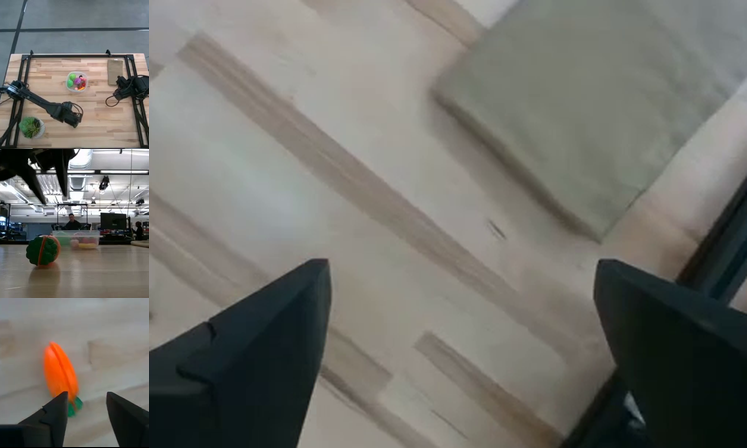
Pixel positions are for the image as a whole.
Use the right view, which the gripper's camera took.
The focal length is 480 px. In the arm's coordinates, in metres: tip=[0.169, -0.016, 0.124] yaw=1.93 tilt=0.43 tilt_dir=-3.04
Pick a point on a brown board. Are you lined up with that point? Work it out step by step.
Brown board: at (640, 60)
Spot straight below the gripper: (420, 251)
Gap right in the picture ≈ 0.123 m
Gap up in the picture ≈ 0.106 m
Picture right, in the arm's axes = (cos(yaw), sin(yaw)) = (cos(1.93), sin(1.93)) = (-0.352, 0.936)
Picture up, in the arm's axes = (-sin(yaw), cos(yaw)) = (-0.936, -0.352)
Move = gap right * picture right + gap up * picture up = 0.123 * (-0.352, 0.936) + 0.106 * (-0.936, -0.352) = (-0.143, 0.078) m
Goal = tip + move = (0.169, -0.016) + (-0.143, 0.078) = (0.026, 0.062) m
Length of the move = sqrt((-0.143)^2 + 0.078^2) = 0.163 m
Lined up (within 0.02 m)? 0.163 >= 0.02, so no
